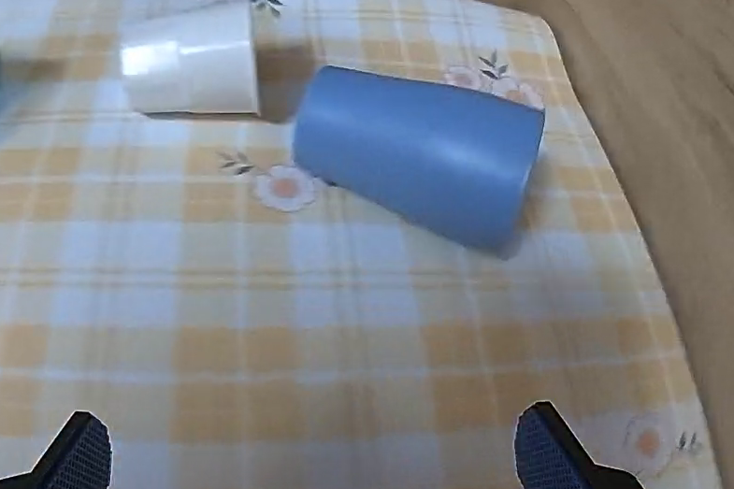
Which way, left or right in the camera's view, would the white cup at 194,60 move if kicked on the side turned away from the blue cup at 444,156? right
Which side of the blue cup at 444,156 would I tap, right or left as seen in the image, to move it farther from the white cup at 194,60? left
